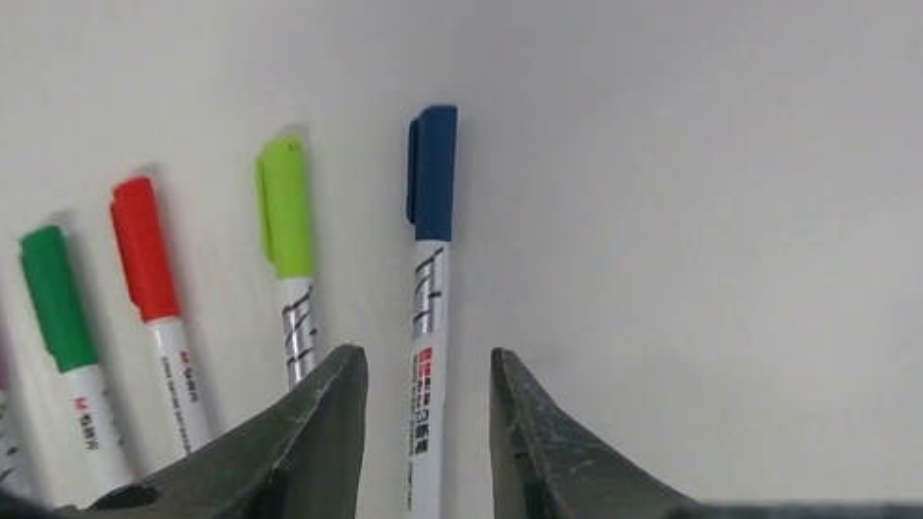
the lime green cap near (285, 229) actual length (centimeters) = 4
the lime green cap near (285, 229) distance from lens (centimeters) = 22
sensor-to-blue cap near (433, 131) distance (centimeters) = 22
